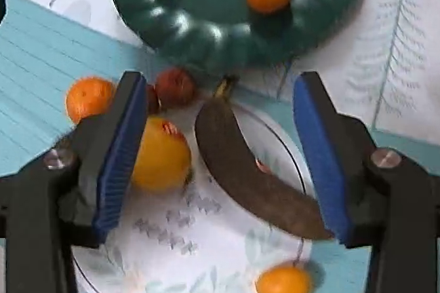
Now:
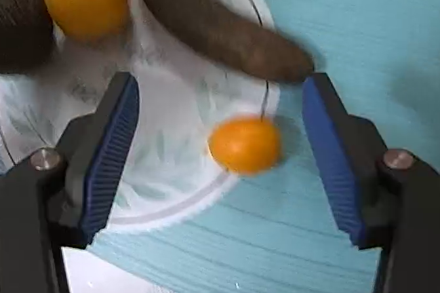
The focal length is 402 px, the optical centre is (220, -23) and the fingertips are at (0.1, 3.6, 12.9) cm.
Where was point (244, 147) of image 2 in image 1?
[282, 289]
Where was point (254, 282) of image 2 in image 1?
out of view
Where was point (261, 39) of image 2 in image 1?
[304, 211]
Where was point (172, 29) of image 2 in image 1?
[228, 190]
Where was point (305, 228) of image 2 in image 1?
out of view
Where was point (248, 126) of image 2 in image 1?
[287, 272]
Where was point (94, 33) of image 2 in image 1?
[160, 190]
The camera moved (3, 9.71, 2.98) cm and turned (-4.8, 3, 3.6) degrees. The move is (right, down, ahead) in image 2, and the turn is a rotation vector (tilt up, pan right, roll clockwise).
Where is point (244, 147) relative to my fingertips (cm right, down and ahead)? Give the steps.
Match in image 1: (282, 289)
Lens distortion: too large to triangulate
Estimated depth ≈ 18.2 cm
Right of the camera ≈ 1.2 cm
Down from the camera ≈ 8.2 cm
From the fingertips = (right, down, depth) - fingertips = (1.2, 8.2, 18.2) - (0.1, 3.6, 12.9) = (1.1, 4.6, 5.3) cm
Would the fingertips close on that exact spot? no
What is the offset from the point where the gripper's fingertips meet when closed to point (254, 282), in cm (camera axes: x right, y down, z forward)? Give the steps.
Match in image 1: out of view, so can't triangulate
Estimated depth ≈ 16.6 cm
Right of the camera ≈ 1.8 cm
Down from the camera ≈ 16.0 cm
From the fingertips = (right, down, depth) - fingertips = (1.8, 16.0, 16.6) - (0.1, 3.6, 12.9) = (1.7, 12.4, 3.7) cm
Would the fingertips close on that exact spot? no
